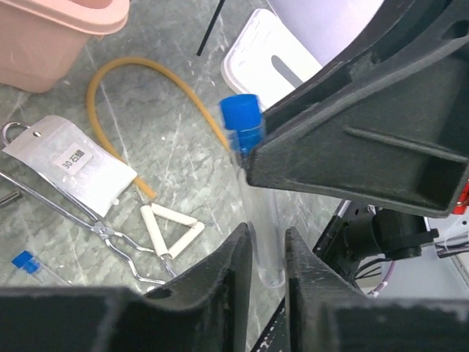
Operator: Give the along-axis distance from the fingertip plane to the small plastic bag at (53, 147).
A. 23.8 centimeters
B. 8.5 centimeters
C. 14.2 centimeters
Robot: C
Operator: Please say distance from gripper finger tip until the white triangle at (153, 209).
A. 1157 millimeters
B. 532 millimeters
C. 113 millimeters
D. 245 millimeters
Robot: D
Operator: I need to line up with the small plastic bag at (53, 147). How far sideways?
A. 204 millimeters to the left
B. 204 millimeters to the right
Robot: A
